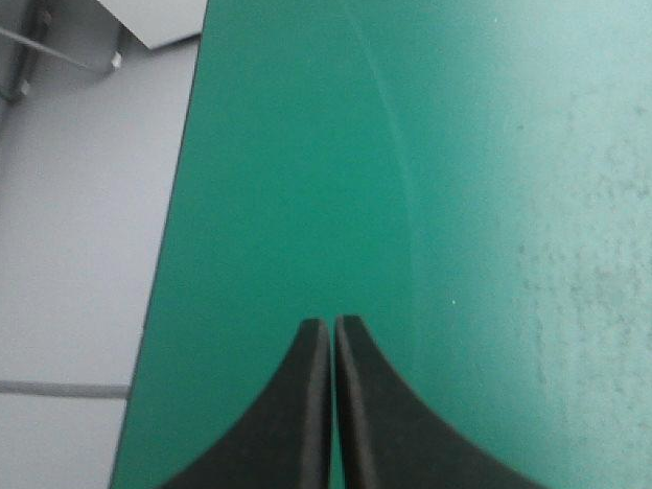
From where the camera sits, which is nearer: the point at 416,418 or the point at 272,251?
the point at 416,418

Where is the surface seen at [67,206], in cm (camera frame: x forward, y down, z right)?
(158.3, -11.7, -78.8)

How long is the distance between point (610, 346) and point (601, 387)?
22 millimetres

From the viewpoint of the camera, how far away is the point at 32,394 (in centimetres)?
140.0

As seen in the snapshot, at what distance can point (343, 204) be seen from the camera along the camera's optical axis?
13.98 inches

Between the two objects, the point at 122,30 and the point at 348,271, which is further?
the point at 122,30

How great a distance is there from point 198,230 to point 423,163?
0.573 feet

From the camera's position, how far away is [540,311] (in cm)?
29.2

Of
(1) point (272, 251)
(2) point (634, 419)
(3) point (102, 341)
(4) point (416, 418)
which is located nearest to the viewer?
(4) point (416, 418)

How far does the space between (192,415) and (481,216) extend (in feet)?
0.74

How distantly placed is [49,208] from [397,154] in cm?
155.1

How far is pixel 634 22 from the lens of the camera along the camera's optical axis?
0.32m

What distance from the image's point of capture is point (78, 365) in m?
1.38

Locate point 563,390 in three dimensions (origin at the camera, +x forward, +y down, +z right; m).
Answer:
(0.277, 0.076, 0.124)

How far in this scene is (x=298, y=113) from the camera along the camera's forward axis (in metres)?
0.39

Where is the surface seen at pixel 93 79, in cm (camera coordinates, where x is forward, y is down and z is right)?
(173.9, -55.9, -78.7)

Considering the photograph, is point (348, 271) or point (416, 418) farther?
point (348, 271)

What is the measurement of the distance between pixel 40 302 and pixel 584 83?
154.9 centimetres

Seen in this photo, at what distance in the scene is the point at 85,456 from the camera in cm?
128.3

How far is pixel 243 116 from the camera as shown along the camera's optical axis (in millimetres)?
410

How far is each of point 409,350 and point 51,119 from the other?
1.81 meters

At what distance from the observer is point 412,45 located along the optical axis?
374mm

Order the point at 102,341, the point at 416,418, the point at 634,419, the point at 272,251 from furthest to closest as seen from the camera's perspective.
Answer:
1. the point at 102,341
2. the point at 272,251
3. the point at 634,419
4. the point at 416,418
